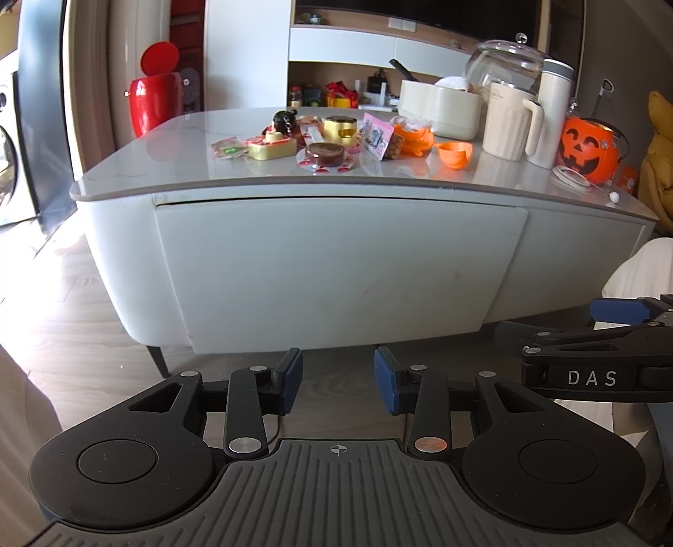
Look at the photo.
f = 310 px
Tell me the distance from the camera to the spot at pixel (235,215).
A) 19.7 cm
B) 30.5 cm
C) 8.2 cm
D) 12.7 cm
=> B
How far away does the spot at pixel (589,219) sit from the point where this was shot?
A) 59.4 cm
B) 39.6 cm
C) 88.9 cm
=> B
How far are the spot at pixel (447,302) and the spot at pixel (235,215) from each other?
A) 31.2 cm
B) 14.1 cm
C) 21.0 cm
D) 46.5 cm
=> A
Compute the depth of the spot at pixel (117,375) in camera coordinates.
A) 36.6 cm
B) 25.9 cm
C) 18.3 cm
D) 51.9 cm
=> D
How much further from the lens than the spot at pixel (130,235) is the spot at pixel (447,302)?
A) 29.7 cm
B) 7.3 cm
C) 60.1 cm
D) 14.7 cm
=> D
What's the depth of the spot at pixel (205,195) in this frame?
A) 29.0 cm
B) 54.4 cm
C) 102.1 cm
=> A
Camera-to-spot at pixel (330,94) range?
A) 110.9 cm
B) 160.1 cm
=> B
